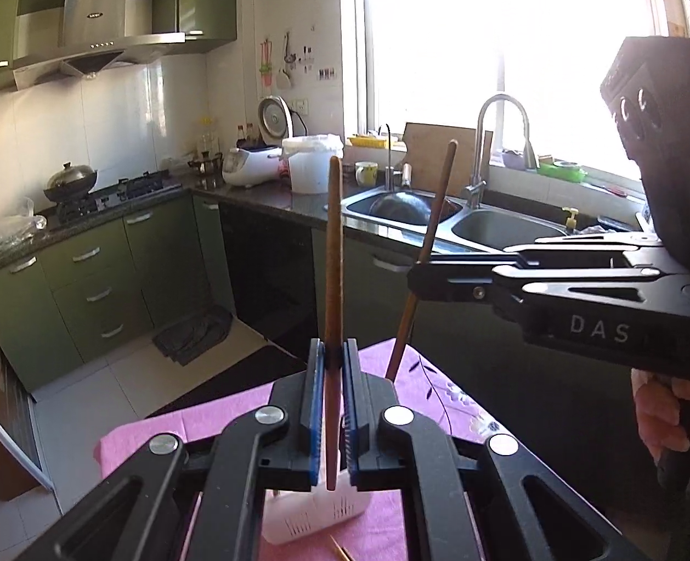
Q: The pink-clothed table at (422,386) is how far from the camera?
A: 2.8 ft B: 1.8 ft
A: B
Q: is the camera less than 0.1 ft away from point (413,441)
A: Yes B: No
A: B
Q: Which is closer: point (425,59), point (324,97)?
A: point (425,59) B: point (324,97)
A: A
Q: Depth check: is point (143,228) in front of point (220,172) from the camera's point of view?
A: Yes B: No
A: A
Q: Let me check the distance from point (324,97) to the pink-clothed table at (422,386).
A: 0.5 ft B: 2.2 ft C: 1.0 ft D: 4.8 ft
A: D
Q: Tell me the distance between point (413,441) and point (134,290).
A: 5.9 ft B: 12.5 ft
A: A
